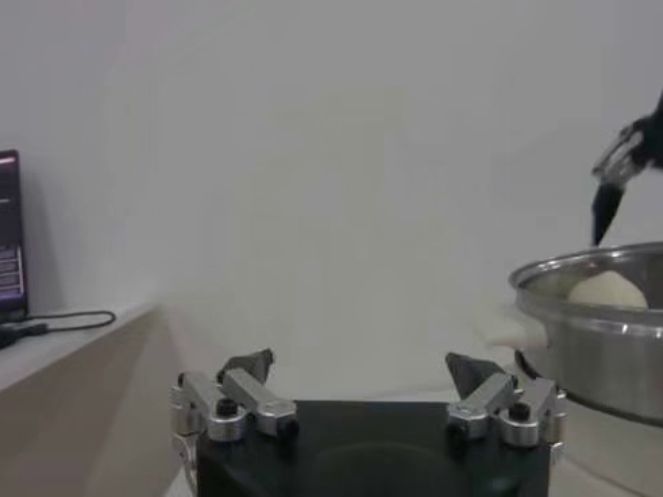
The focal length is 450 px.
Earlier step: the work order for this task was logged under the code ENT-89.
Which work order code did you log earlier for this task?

The work order code logged earlier was ENT-89.

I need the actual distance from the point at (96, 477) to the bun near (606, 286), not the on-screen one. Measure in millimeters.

825 mm

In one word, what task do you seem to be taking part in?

Cooking

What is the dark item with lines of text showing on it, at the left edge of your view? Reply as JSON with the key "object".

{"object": "screen"}

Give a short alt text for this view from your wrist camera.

Open gripper near a metal pot

